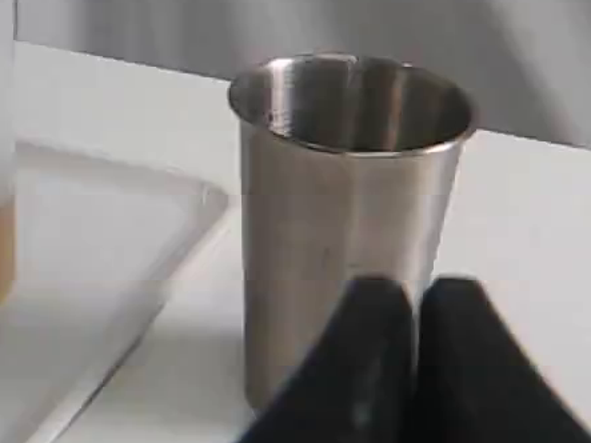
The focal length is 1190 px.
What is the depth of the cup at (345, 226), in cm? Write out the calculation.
True span ≈ 7.5 cm
Endpoints: (242, 233), (442, 221)
Span in pixels = √((442 − 242)² + (233 − 221)²) = 200 px
Distance from the camera = focal length × true span / span in pixels = 1190 × 7.5 / 200 = 44.6 cm
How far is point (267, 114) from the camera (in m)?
0.47
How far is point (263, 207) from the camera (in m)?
0.43
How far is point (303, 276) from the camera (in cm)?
43.4
